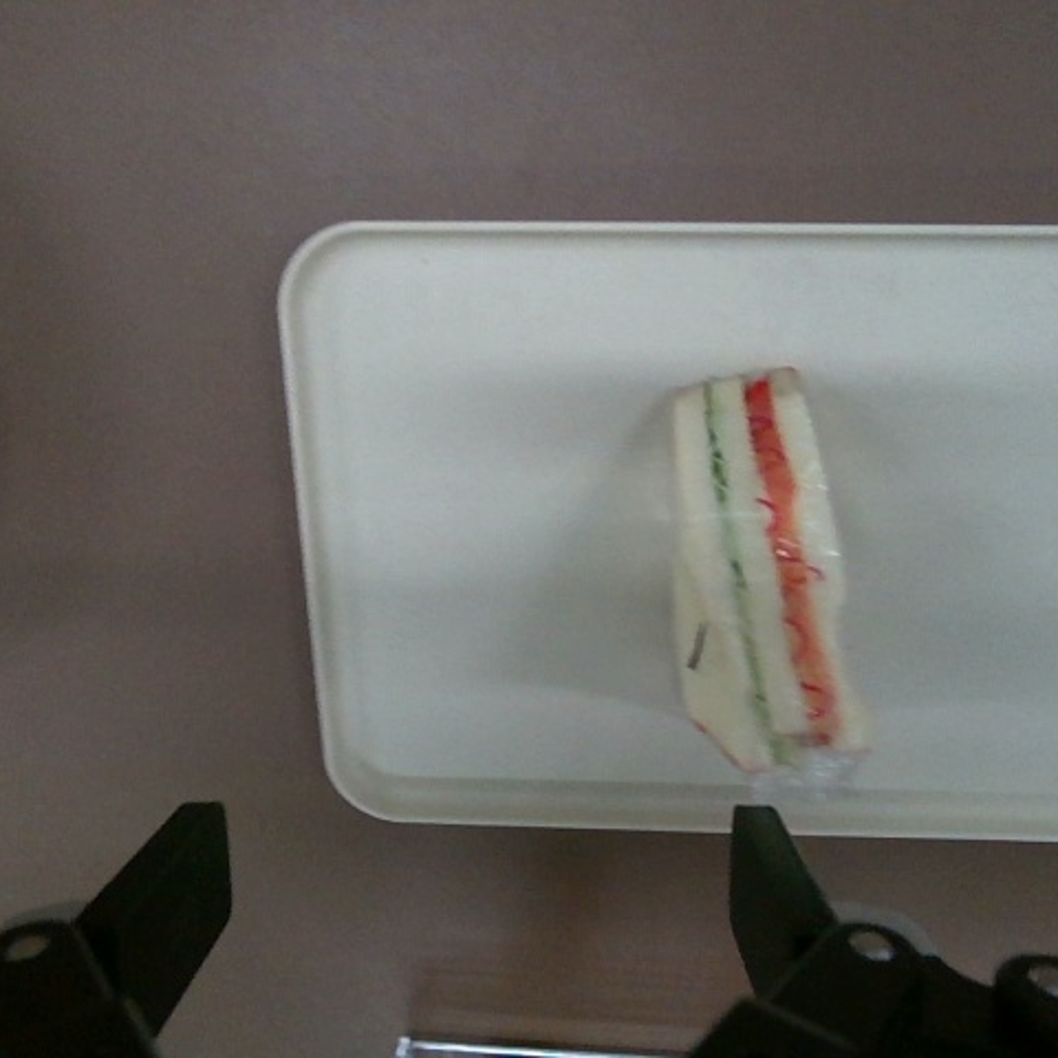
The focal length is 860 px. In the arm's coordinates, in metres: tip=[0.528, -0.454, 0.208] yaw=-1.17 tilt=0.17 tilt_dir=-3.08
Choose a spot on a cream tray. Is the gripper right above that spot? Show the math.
Cream tray: at (481, 488)
Spot straight below the gripper: (545, 509)
Offset right in the picture ≈ -0.027 m
Offset up in the picture ≈ 0.009 m
Picture right, in the arm's axes = (cos(yaw), sin(yaw)) = (cos(-1.17), sin(-1.17)) = (0.390, -0.921)
Picture up, in the arm's axes = (-sin(yaw), cos(yaw)) = (0.921, 0.390)
Move = offset right × picture right + offset up × picture up = -0.027 × (0.390, -0.921) + 0.009 × (0.921, 0.390) = (-0.002, 0.028) m
New position = tip + move = (0.528, -0.454) + (-0.002, 0.028) = (0.526, -0.426) m
Distance to move = √((-0.002)² + 0.028²) = 0.028 m
Lined up (within 0.02 m)? 0.028 ≥ 0.02, so no
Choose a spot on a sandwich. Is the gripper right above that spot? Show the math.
Sandwich: at (765, 574)
Spot straight below the gripper: (545, 509)
Offset right in the picture ≈ 0.079 m
Offset up in the picture ≈ -0.002 m
Picture right, in the arm's axes = (cos(yaw), sin(yaw)) = (cos(-1.17), sin(-1.17)) = (0.390, -0.921)
Picture up, in the arm's axes = (-sin(yaw), cos(yaw)) = (0.921, 0.390)
Move = offset right × picture right + offset up × picture up = 0.079 × (0.390, -0.921) + (-0.002) × (0.921, 0.390) = (0.029, -0.074) m
New position = tip + move = (0.528, -0.454) + (0.029, -0.074) = (0.557, -0.528) m
Distance to move = √(0.029² + (-0.074)²) = 0.079 m
Lined up (within 0.02 m)? 0.079 ≥ 0.02, so no
